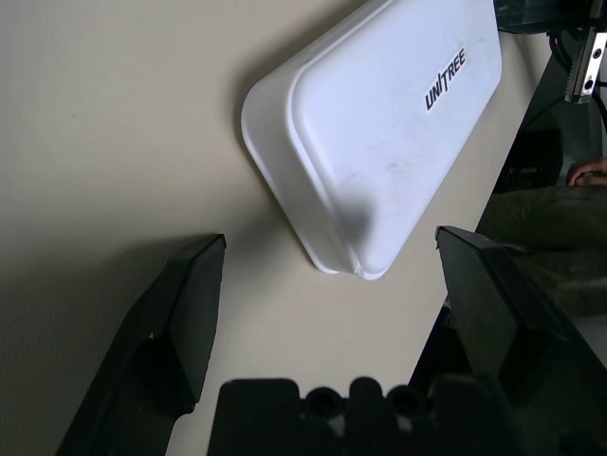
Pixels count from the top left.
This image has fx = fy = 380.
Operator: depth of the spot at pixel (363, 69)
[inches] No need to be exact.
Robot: 5 inches
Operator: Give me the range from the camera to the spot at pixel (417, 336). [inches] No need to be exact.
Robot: 9 inches
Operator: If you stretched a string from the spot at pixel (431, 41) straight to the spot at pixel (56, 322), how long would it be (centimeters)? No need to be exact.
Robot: 18 centimeters
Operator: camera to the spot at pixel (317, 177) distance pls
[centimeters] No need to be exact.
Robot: 12 centimeters
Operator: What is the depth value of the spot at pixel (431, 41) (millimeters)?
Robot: 170 millimeters
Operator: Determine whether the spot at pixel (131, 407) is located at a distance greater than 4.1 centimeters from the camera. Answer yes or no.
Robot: yes
